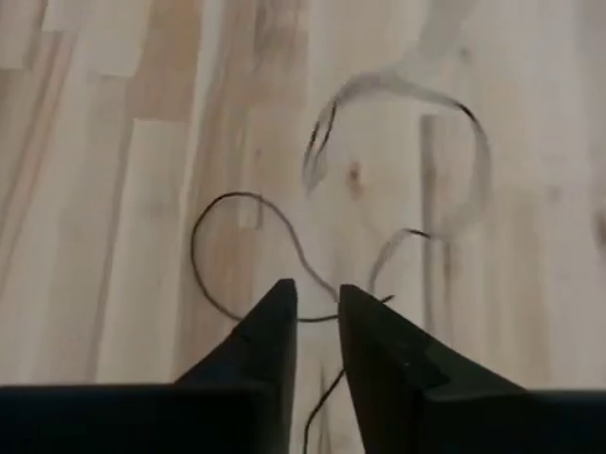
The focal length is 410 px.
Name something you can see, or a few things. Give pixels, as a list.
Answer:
- cord (298, 250)

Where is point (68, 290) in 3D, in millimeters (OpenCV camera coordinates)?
(-165, 45, 277)

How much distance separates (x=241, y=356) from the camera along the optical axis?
65 millimetres

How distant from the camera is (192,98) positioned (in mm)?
316

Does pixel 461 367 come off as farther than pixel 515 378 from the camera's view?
No

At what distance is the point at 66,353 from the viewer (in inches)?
10.54

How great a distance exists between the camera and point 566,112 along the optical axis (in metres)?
0.34

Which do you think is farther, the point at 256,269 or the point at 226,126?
the point at 226,126

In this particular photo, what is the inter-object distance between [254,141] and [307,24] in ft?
0.37

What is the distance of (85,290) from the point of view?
0.912ft

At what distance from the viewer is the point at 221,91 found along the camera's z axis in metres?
0.32

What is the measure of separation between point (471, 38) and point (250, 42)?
0.18m

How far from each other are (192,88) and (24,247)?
17.2cm

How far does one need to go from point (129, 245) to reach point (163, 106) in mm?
111

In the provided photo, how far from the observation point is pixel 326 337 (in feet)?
0.93

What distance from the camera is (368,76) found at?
33.1cm

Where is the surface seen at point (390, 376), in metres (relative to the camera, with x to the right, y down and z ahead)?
(0.015, 0.026, 0.071)

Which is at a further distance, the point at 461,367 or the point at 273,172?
the point at 273,172
